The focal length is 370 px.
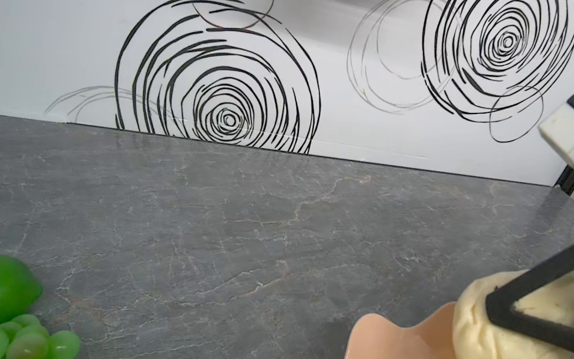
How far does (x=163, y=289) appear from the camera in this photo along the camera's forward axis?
34.7 centimetres

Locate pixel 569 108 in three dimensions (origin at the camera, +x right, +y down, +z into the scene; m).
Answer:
(0.168, -0.039, 0.197)

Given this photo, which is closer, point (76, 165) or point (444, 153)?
point (76, 165)

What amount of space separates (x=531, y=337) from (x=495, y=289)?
0.099 ft

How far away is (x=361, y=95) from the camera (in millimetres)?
630

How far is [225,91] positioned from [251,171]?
14.2cm

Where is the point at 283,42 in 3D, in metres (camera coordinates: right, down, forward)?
(-0.002, -0.200, 0.573)

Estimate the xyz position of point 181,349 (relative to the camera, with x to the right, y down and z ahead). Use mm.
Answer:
(-80, 126, 304)

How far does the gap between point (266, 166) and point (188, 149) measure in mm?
112

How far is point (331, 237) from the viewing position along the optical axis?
1.478 feet

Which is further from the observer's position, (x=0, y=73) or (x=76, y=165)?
(x=0, y=73)

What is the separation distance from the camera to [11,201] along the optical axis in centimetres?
40.0

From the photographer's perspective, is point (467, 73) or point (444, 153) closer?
point (467, 73)

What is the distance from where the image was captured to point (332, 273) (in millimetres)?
402

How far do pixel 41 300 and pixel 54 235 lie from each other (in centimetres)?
7.3

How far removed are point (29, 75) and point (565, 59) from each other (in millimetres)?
893

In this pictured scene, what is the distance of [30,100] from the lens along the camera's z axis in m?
0.565

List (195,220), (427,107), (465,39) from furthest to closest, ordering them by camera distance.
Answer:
1. (427,107)
2. (465,39)
3. (195,220)

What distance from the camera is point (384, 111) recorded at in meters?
0.647

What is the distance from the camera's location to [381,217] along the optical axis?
0.507 m

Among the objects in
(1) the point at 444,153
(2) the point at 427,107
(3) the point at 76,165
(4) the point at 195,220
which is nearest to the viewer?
(4) the point at 195,220

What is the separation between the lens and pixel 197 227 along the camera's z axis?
42.0 cm

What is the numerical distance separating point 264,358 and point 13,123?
17.14 inches
